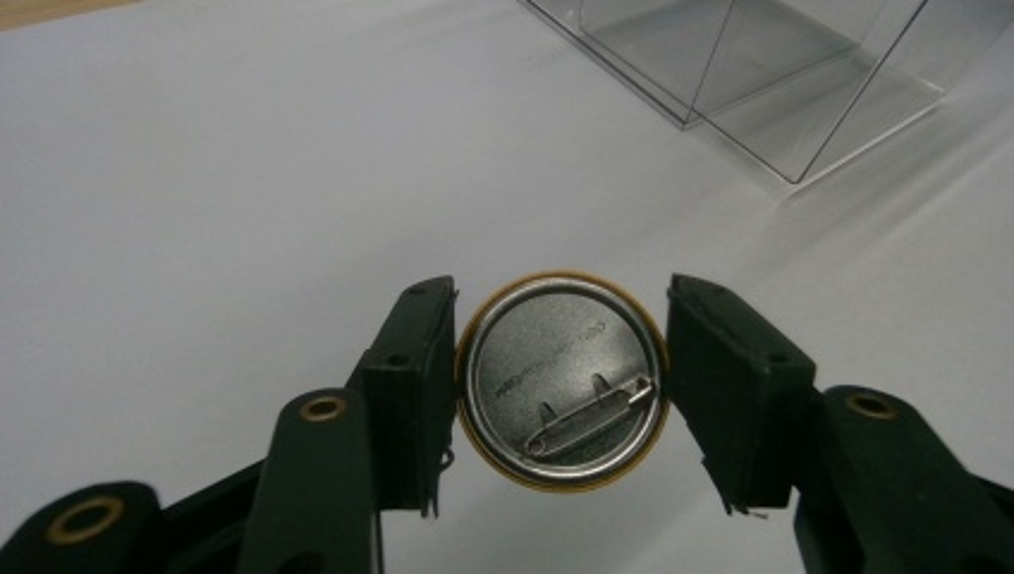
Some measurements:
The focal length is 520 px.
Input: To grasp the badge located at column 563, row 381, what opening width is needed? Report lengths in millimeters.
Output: Close to 38mm.
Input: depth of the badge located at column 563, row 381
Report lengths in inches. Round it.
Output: About 4in.
